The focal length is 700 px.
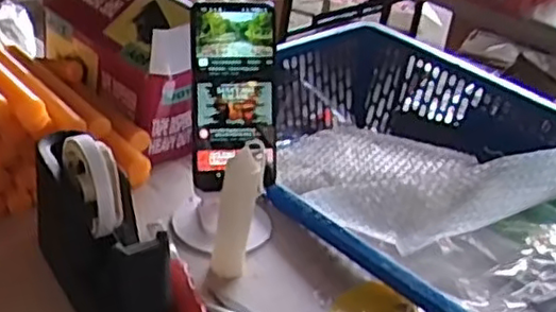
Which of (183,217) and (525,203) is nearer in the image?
(183,217)

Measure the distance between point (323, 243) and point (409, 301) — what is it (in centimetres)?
10.5

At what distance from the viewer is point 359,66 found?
1.111m

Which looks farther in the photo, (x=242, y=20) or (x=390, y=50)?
(x=390, y=50)

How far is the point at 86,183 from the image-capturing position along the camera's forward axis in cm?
53.3

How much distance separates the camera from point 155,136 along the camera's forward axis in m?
0.737

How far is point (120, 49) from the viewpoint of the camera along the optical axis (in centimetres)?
74.6

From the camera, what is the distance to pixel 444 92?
1.030 meters

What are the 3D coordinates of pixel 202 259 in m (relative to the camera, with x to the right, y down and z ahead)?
(-0.069, 0.094, 0.634)

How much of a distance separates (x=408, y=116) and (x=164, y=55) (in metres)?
0.492

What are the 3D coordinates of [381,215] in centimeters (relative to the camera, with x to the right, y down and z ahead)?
(11.1, 6.5, 77.0)

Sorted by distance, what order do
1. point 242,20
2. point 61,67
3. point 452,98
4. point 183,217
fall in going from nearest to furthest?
1. point 242,20
2. point 183,217
3. point 61,67
4. point 452,98

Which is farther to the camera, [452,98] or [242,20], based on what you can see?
[452,98]

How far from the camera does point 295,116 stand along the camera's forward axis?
1.077 metres

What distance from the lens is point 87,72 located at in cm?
78.8

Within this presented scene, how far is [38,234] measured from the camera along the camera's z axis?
0.626 metres

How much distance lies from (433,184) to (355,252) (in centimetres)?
19.7

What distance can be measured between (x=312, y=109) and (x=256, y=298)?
1.739 ft

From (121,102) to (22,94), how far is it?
0.177 metres

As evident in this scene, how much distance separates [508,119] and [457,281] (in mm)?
298

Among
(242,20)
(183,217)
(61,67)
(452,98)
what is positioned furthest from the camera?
(452,98)

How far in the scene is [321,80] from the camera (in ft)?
3.580

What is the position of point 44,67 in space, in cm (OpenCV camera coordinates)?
(-25.5, -9.7, 75.2)
